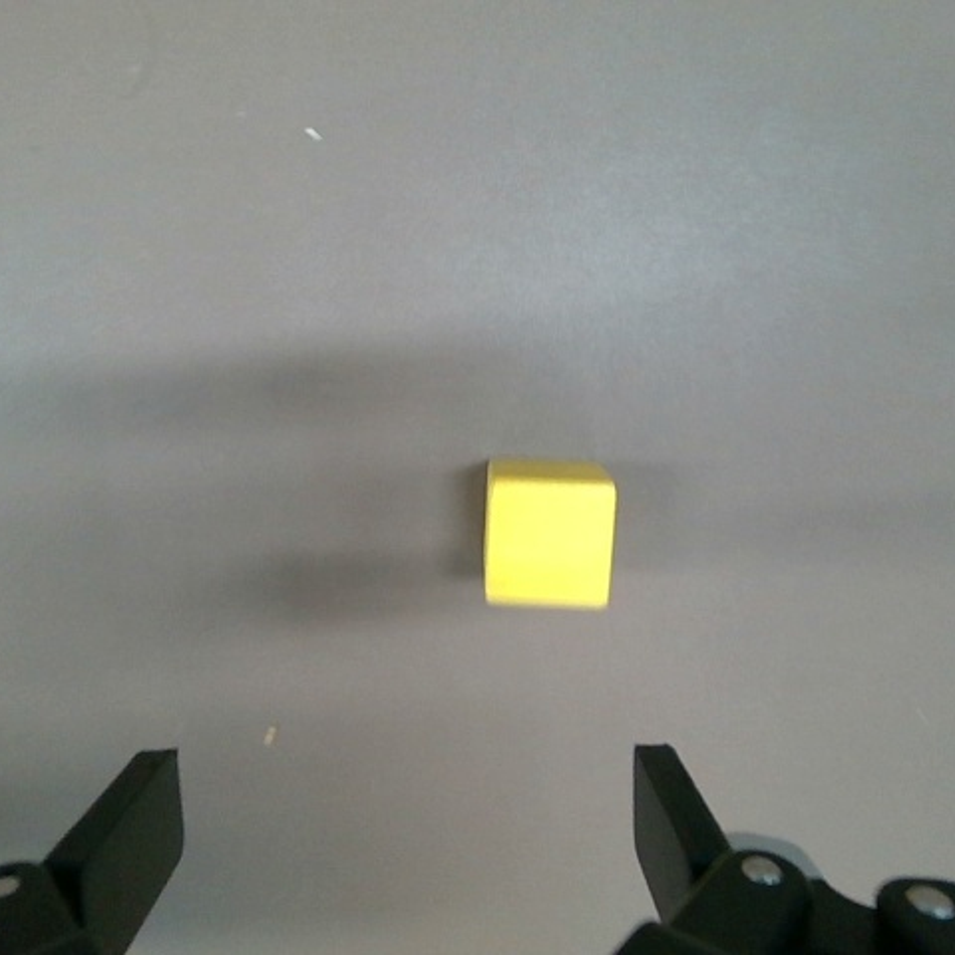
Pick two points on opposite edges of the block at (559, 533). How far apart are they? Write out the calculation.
Real span ≈ 5.1 cm
Endpoints: (481, 530), (614, 536)
Span in pixels = √((614 - 481)² + (536 - 530)²) = 133 px
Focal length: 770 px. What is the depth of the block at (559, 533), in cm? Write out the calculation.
Distance = focal length × real span / span in pixels = 770 × 5.1 / 133 = 29.5 cm
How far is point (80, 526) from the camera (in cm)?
35.4
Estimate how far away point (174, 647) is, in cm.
36.5
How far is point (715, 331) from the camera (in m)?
0.33
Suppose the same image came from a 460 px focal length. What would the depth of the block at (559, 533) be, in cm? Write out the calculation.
Distance = focal length × real span / span in pixels = 460 × 5.1 / 133 = 17.6 cm
